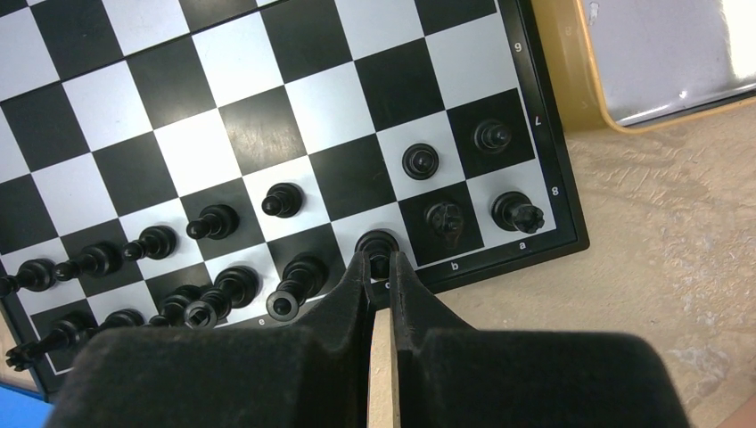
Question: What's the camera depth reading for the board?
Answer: Approx. 16.9cm

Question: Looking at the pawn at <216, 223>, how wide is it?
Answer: Approx. 2.0cm

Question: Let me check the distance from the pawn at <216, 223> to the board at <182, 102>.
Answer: Approx. 5.5cm

